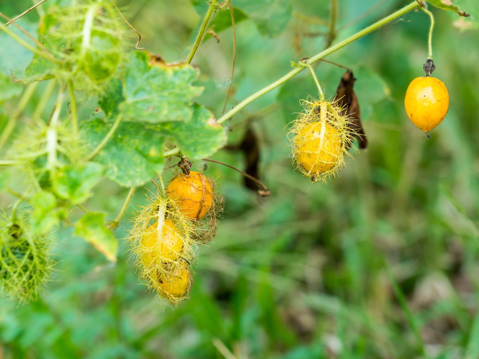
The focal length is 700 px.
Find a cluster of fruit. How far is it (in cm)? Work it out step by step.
Pixel: (174, 233)
Edges: (155, 290), (194, 172)
Span in the image = √((194 − 155)² + (290 − 172)²) = 124 px
True span ≈ 5.3 cm
Distance = focal length × true span / span in the image = 700 × 5.3 / 124 = 29.9 cm
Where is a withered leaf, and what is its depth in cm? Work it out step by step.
Pixel: (351, 106)
Edges: (342, 75), (361, 147)
Span in the image = √((361 − 342)² + (147 − 75)²) = 74 px
True span ≈ 3.8 cm
Distance = focal length × true span / span in the image = 700 × 3.8 / 74 = 35.9 cm
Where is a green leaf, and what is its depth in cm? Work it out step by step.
Pixel: (157, 91)
Edges: (123, 87), (199, 94)
Span in the image = √((199 − 123)² + (94 − 87)²) = 76 px
True span ≈ 2.9 cm
Distance = focal length × true span / span in the image = 700 × 2.9 / 76 = 26.7 cm
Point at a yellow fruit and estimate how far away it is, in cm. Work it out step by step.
Pixel: (426, 102)
Edges: (426, 132), (428, 76)
Span in the image = √((428 − 426)² + (132 − 76)²) = 56 px
True span ≈ 2.4 cm
Distance = focal length × true span / span in the image = 700 × 2.4 / 56 = 30.0 cm
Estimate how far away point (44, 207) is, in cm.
24.2
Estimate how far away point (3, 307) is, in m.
0.451
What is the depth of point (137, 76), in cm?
27.0
